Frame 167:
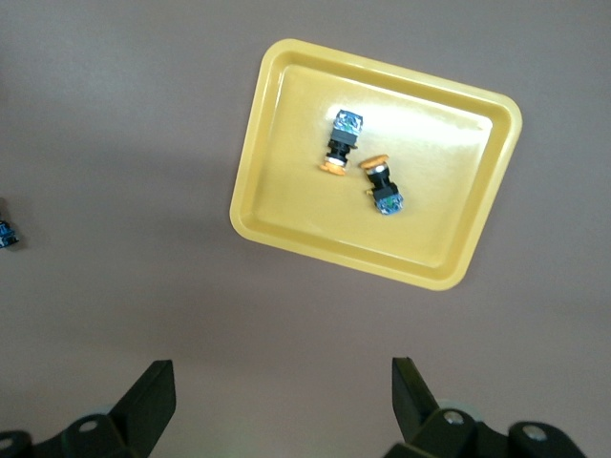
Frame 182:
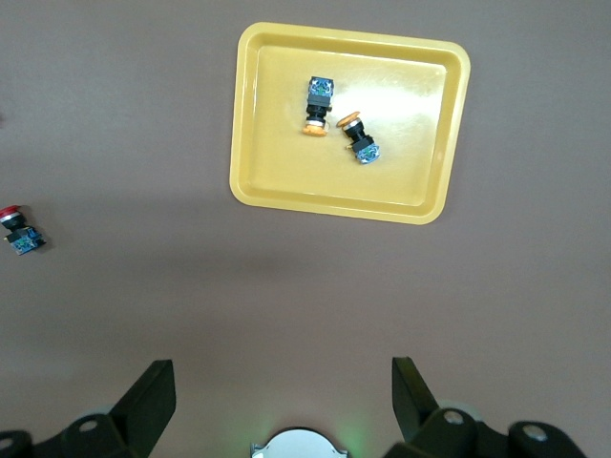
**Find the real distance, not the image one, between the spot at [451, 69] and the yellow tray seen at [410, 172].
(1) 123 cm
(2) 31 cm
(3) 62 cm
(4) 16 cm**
(4) 16 cm

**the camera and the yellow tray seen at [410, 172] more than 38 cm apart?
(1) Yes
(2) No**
(1) Yes

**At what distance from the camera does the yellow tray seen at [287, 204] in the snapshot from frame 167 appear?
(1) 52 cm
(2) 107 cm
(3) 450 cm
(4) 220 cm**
(1) 52 cm

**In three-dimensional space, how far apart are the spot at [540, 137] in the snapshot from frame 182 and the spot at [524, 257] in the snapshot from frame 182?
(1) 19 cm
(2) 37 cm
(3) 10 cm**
(1) 19 cm

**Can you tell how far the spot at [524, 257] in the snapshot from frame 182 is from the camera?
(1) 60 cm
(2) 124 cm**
(1) 60 cm

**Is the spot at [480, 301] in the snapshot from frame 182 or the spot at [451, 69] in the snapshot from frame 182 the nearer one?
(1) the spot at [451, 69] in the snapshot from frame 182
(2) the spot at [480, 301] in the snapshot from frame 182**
(1) the spot at [451, 69] in the snapshot from frame 182

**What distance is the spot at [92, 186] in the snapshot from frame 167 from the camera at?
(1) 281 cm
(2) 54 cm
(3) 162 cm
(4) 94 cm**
(2) 54 cm

